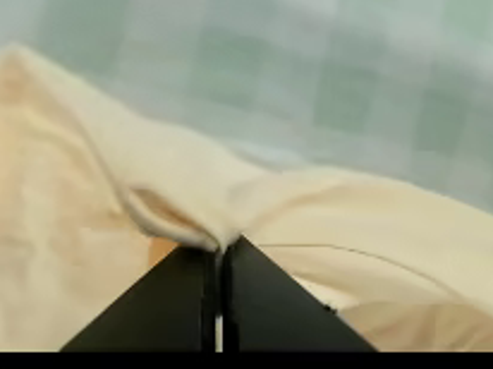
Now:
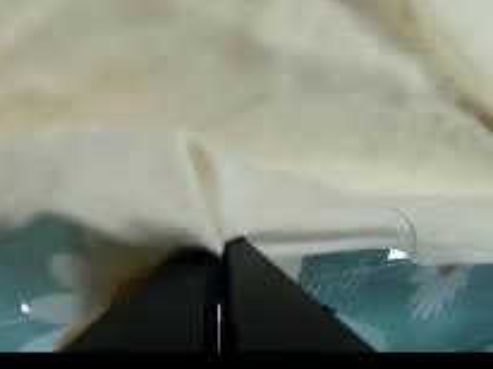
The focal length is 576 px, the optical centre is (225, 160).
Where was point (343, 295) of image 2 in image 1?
out of view
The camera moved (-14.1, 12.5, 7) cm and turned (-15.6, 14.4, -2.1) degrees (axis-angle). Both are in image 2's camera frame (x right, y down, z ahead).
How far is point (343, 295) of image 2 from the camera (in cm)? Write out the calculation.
Match in image 1: out of view, so can't triangulate
Depth ≈ 40.5 cm
